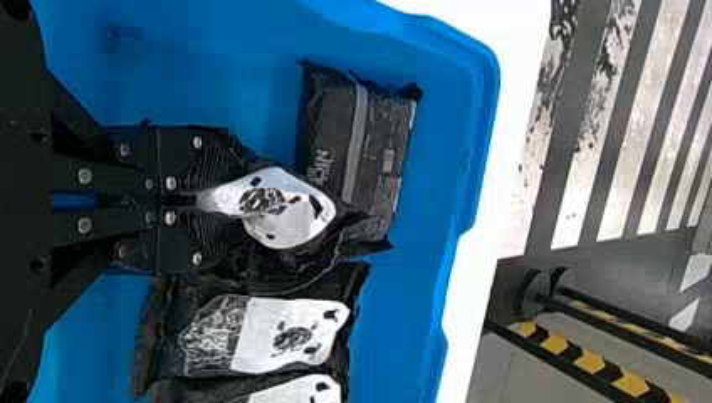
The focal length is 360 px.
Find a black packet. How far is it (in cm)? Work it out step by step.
Location: (356, 118)
Edges: (297, 146), (404, 168)
Span in the image = √((404 − 297)² + (168 − 146)²) = 109 px
Actual span ≈ 7.1 cm
Depth = focal length × actual span ÷ span in the image = 360 × 7.1 ÷ 109 = 23.4 cm
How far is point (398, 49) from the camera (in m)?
0.204
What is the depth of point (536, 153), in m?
1.909
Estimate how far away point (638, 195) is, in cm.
306.9
